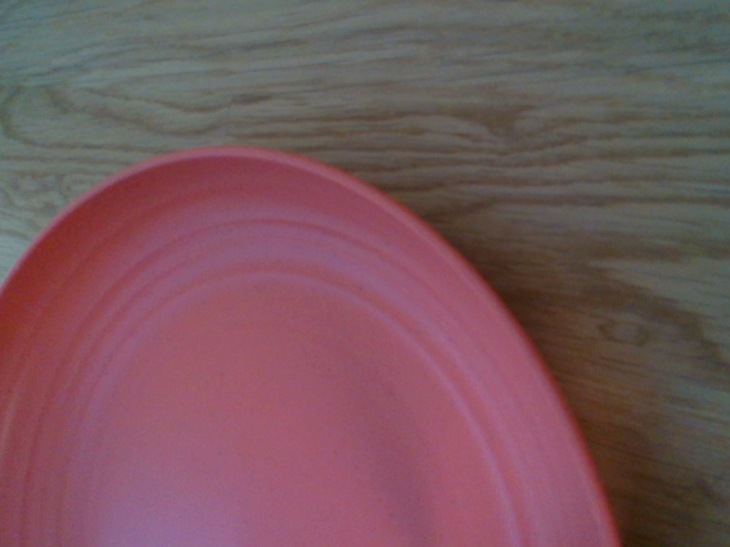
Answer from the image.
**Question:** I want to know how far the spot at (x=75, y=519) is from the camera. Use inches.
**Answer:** ~8.7 inches

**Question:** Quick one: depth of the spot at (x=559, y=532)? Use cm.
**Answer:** ~14.5 centimetres

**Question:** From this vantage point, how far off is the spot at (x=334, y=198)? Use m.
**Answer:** ~0.172 metres

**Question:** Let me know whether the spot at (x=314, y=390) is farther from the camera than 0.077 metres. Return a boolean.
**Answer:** true

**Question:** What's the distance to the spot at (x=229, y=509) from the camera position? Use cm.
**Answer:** ~19.8 centimetres

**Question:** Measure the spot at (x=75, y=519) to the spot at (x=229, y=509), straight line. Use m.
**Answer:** ~0.053 metres

